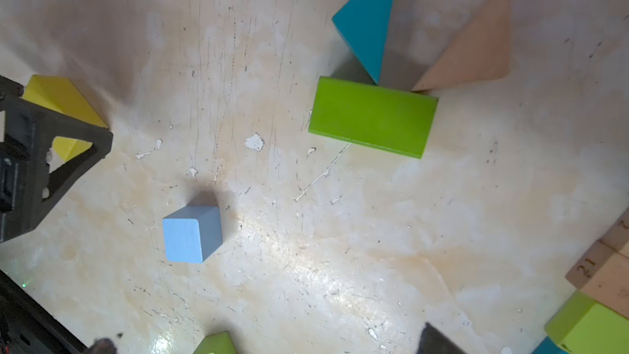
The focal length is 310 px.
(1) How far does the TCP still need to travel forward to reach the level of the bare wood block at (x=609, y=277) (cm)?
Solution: roughly 5.7 cm
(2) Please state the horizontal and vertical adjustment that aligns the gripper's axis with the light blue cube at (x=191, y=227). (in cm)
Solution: left: 5.4 cm; down: 3.6 cm
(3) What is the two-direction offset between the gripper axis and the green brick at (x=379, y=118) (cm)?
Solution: right: 5.7 cm; up: 4.0 cm
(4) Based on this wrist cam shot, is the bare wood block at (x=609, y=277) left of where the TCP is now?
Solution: nope
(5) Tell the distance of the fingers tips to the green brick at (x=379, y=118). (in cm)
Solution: roughly 11.9 cm
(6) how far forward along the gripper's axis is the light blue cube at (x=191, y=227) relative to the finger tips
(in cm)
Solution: roughly 11.1 cm
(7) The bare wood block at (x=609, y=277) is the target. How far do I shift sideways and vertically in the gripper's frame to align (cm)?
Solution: right: 17.0 cm; down: 2.4 cm
